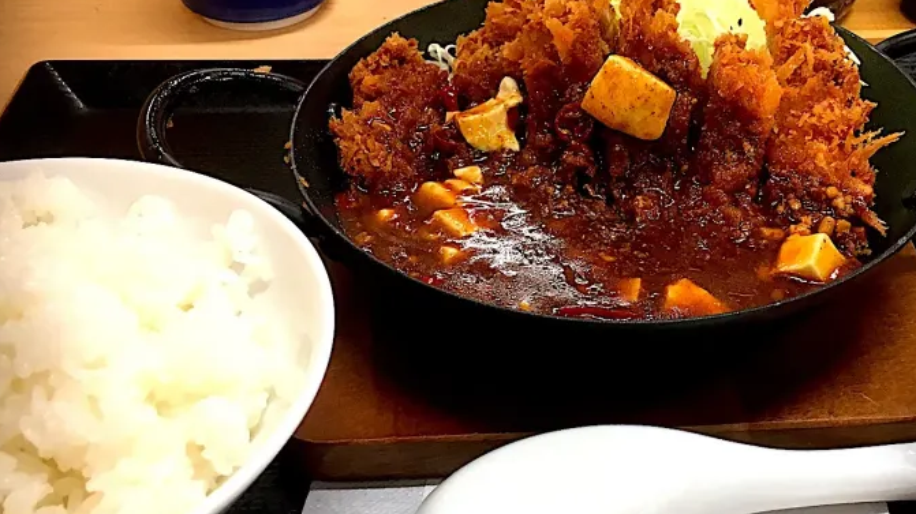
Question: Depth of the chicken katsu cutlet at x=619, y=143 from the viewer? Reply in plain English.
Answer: Seen from the camera, the chicken katsu cutlet at x=619, y=143 lies at a depth of 38.8 cm.

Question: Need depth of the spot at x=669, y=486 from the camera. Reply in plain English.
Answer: Seen from the camera, the spot at x=669, y=486 lies at a depth of 30.7 cm.

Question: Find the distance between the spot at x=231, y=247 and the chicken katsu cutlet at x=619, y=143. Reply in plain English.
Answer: The estimated distance from the chicken katsu cutlet at x=619, y=143 to the spot at x=231, y=247 is 12.1 cm.

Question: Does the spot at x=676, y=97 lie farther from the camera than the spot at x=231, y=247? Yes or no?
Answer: yes

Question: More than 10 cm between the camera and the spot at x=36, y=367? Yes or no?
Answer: yes

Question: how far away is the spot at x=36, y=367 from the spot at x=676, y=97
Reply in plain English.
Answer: The Euclidean distance from the spot at x=676, y=97 to the spot at x=36, y=367 measures 19.3 cm.

